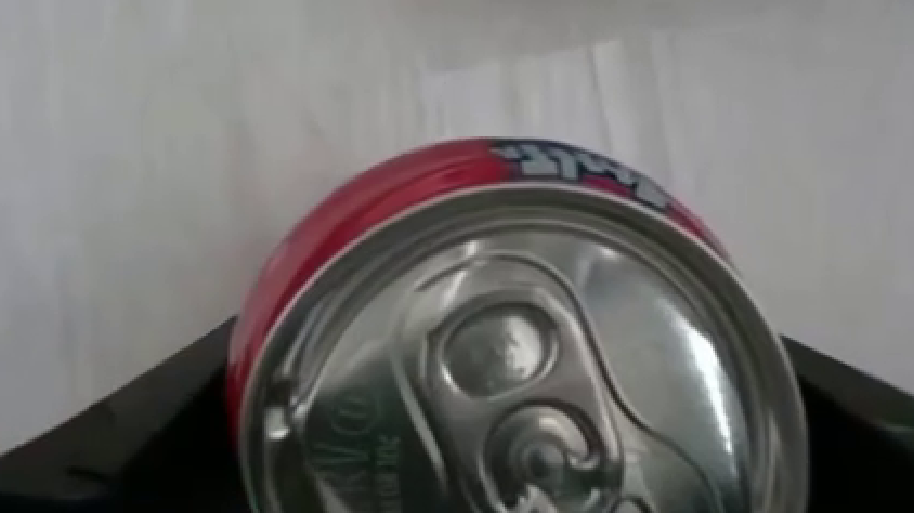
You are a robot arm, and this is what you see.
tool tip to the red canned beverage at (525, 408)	37 millimetres
